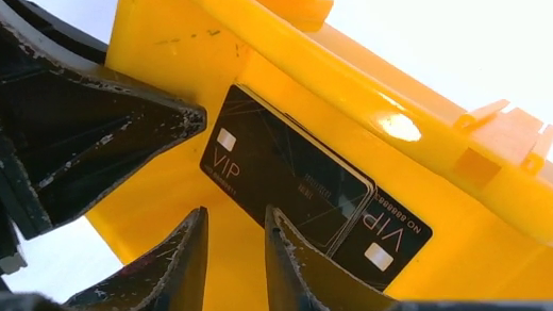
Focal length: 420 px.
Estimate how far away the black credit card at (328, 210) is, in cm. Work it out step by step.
Physical size ≈ 10.4 cm
Edges: (214, 127), (403, 266)
Size in the image = √((403 - 214)² + (266 - 127)²) = 235 px
Distance = focal length × physical size / size in the image = 420 × 10.4 / 235 = 18.6 cm
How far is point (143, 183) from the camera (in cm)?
18.7
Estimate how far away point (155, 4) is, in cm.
14.0
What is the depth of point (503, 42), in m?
0.252
